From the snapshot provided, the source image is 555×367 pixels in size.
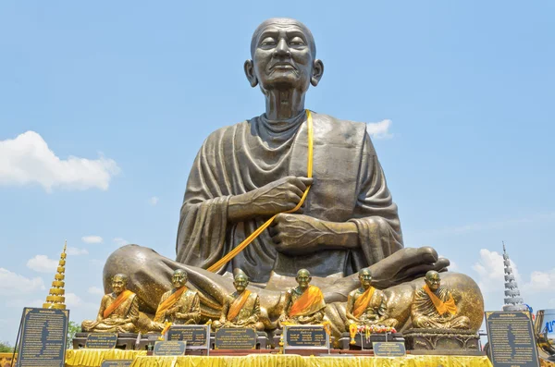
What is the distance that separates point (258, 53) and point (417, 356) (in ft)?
21.7

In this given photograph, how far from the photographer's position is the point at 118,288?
8039mm

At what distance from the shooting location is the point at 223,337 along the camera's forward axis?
6527 millimetres

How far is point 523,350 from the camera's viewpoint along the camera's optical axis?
6398 millimetres

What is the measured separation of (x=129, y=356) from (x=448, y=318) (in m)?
4.18

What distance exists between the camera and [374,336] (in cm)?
662

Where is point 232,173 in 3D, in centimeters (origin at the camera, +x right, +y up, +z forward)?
(-84, 19, 1037)

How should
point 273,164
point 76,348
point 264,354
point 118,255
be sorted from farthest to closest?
point 273,164
point 118,255
point 76,348
point 264,354

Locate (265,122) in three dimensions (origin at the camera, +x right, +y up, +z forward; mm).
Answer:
(-247, 1208, 10938)

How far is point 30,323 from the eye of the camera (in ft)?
21.7

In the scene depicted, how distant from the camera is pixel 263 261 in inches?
382

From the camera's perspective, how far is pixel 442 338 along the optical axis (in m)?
6.91

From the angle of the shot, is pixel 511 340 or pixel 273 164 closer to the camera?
pixel 511 340

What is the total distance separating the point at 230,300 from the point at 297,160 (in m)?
3.26

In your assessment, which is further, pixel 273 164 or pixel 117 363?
pixel 273 164

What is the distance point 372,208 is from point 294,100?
2590 mm

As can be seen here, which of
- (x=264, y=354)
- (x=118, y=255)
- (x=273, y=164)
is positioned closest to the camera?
(x=264, y=354)

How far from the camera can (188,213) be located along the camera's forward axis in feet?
32.3

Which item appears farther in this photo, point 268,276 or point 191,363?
point 268,276

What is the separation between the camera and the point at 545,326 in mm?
4008

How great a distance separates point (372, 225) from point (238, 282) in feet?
9.50

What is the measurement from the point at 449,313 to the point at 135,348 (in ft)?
13.9

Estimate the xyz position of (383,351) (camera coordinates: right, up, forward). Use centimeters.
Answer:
(115, -182, 599)
